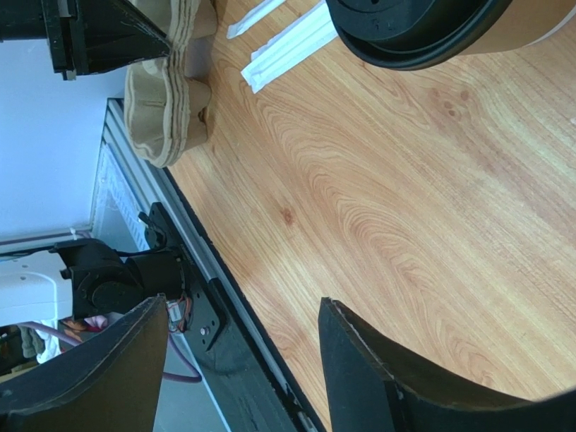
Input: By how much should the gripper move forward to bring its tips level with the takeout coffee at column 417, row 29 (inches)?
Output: 3.3in or so.
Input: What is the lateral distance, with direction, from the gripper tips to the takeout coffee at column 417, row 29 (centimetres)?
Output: 6.3cm right or so.
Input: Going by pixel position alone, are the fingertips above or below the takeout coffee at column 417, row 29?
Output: The fingertips appear below the takeout coffee at column 417, row 29 in the camera image.
